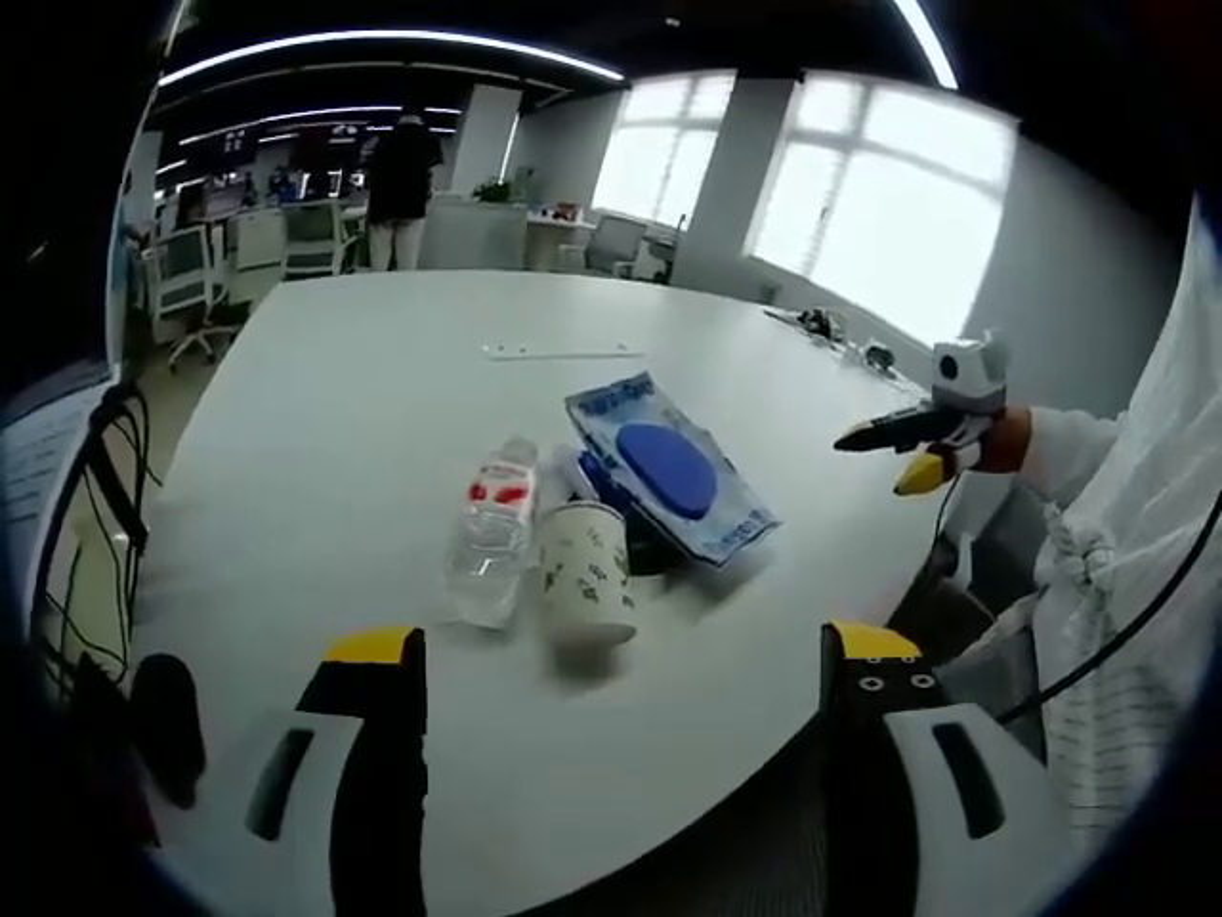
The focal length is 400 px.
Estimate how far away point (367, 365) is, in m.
0.464
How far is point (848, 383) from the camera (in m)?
1.026
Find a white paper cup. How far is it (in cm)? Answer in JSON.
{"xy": [583, 553], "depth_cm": 23.8}
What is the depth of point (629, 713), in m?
0.216
